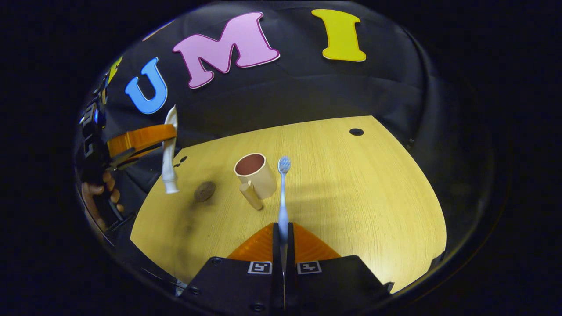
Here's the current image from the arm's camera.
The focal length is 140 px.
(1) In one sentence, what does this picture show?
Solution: A wide-angle view from a gripper shows it holding a toothbrush over a wooden table with a mug on it, in front of a dark backdrop with big colourful letters.
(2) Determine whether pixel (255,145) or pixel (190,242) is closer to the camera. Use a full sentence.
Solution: Comparing how far pixel (255,145) and pixel (190,242) are from the camera, the nearer is pixel (190,242).
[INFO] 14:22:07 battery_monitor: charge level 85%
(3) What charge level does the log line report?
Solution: The log line reports a charge level of 85%.
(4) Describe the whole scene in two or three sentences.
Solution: A gripper with orange and black parts holds a toothbrush above a light wooden table, where a mug with a handle stands. Another orange gripper on the left holds a white item. Behind the table, large pink, blue and yellow letters are fixed to a dark backdrop.
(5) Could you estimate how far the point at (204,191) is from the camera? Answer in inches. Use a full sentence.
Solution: The distance from the camera to the point at (204,191) is 16.3 inches.
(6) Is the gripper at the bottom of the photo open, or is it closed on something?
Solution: Closed on something
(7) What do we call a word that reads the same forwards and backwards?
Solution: A palindrome
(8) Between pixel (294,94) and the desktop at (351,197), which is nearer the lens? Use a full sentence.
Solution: Of the desktop at (351,197) and pixel (294,94), the lower depth value goes to the desktop at (351,197).
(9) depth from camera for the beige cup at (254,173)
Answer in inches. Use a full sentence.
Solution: In camera coordinates, the beige cup at (254,173) has a depth of 11.0 inches.
